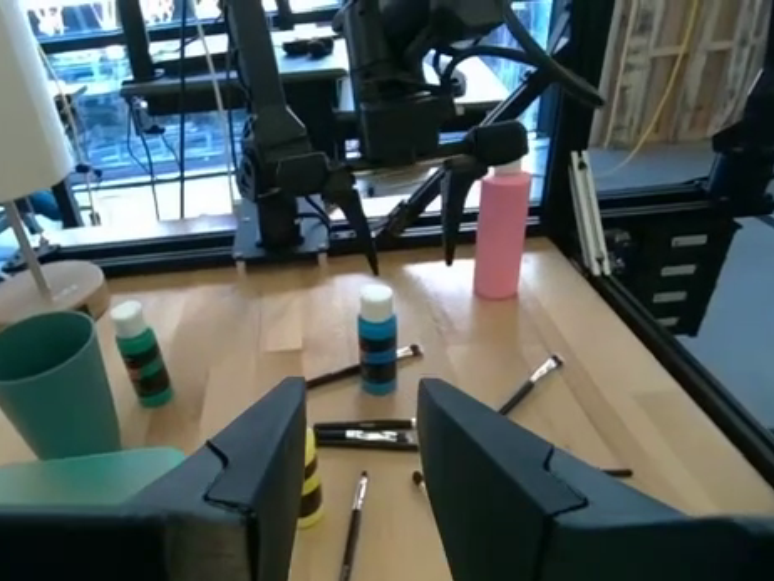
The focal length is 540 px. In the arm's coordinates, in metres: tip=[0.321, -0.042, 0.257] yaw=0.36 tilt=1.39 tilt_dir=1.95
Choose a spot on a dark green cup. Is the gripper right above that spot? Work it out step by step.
Dark green cup: at (42, 354)
Spot straight below the gripper: below the picture
Gap right in the picture: about -0.235 m
Gap up in the picture: about 0.262 m
Picture right, in the arm's axes = (cos(yaw), sin(yaw)) = (cos(0.36), sin(0.36)) = (0.936, 0.352)
Picture up, in the arm's axes = (-sin(yaw), cos(yaw)) = (-0.352, 0.936)
Move = gap right * picture right + gap up * picture up = -0.235 * (0.936, 0.352) + 0.262 * (-0.352, 0.936) = (-0.312, 0.163) m
New position = tip + move = (0.321, -0.042) + (-0.312, 0.163) = (0.009, 0.121) m
Distance to move = sqrt((-0.312)^2 + 0.163^2) = 0.352 m
Lined up (within 0.02 m)? 0.352 >= 0.02, so no
